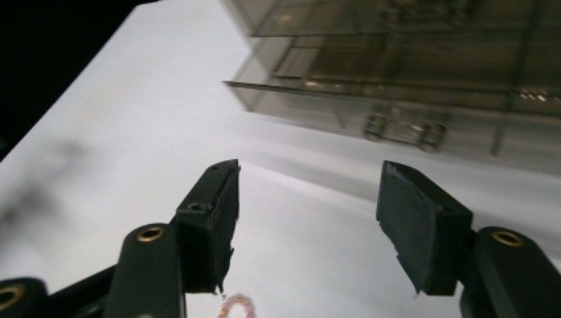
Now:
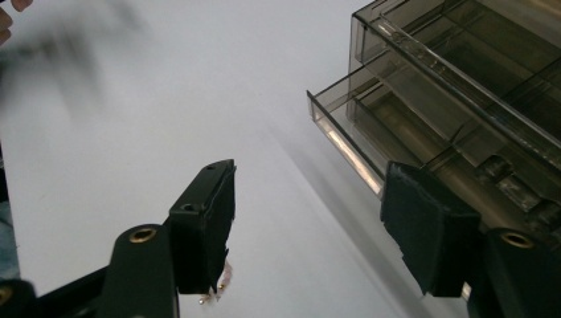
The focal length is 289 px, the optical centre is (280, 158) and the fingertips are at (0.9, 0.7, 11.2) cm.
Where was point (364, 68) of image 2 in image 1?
[267, 38]
